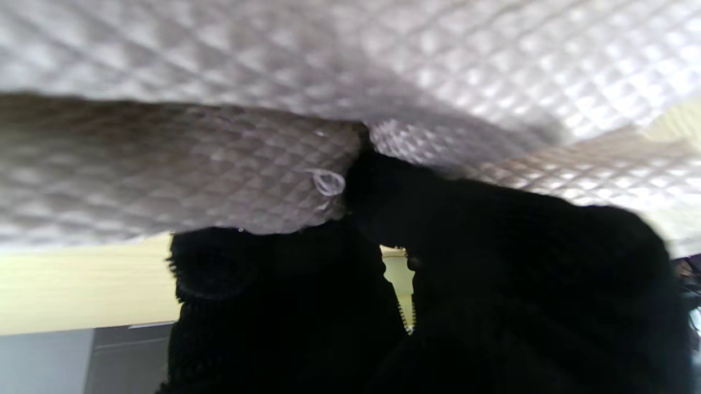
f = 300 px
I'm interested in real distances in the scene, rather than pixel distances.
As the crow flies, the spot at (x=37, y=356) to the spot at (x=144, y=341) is thirteen centimetres.
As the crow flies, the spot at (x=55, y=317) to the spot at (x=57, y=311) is four centimetres.
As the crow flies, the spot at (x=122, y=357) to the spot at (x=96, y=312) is twenty-three centimetres.
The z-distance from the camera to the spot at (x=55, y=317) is twenty-nine centimetres.
